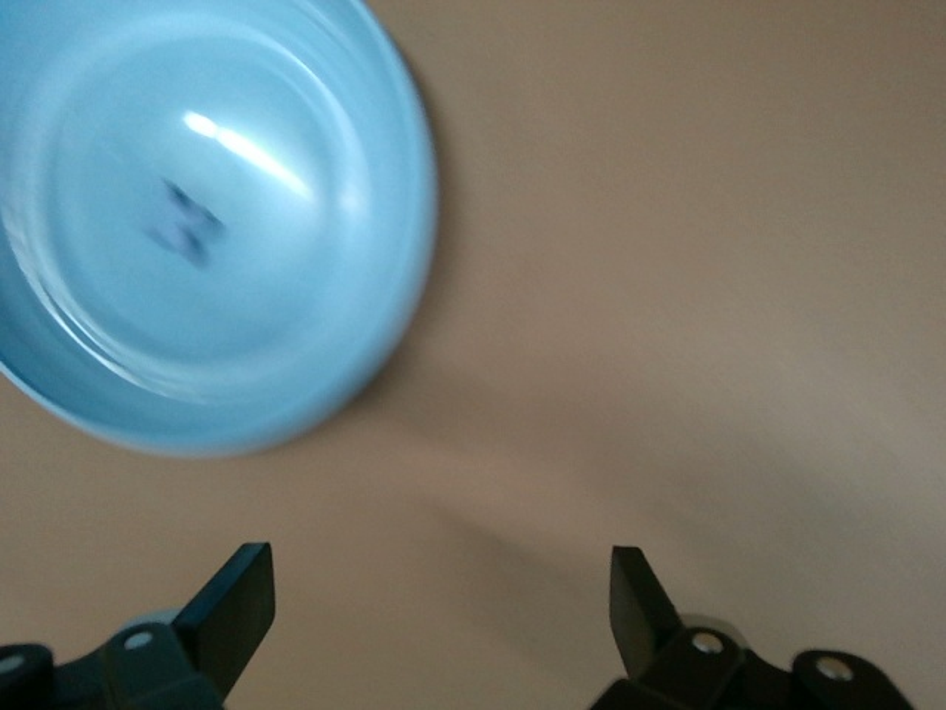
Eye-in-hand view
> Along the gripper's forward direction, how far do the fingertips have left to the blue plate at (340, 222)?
0.072m
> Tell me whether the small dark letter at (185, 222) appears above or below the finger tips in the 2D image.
above
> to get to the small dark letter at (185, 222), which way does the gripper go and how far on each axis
left 0.108m, up 0.112m and forward 0.076m
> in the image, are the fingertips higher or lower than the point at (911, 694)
higher
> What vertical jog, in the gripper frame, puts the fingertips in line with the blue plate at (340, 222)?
up 0.111m
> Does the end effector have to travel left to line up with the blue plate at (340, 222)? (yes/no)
yes
